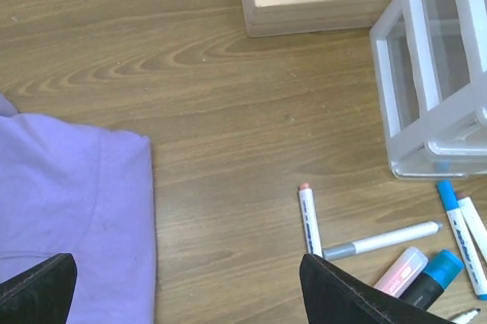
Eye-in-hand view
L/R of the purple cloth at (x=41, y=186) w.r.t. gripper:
left
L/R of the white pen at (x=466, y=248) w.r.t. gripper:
right
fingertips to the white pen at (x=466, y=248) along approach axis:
144 mm
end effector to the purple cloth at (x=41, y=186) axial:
170 mm
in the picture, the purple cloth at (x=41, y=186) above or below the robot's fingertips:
above
